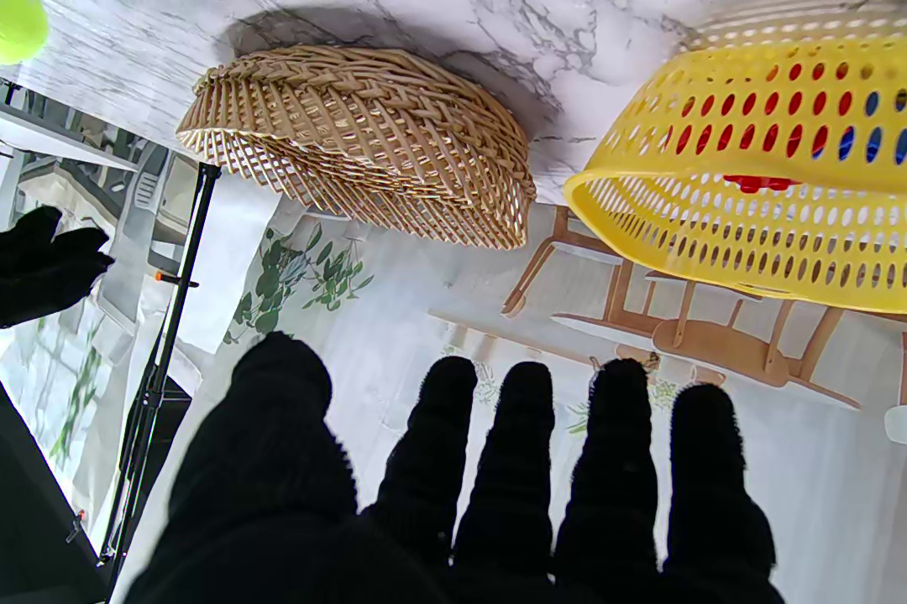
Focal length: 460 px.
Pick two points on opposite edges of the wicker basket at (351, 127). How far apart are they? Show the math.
True size: about 24.0 cm
Edge pixels: (200, 80), (533, 182)
Size in pixels = sqrt((533 - 200)^2 + (182 - 80)^2) = 348 px
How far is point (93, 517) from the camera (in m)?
1.371
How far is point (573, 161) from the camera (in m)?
0.349
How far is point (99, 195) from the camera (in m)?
1.793
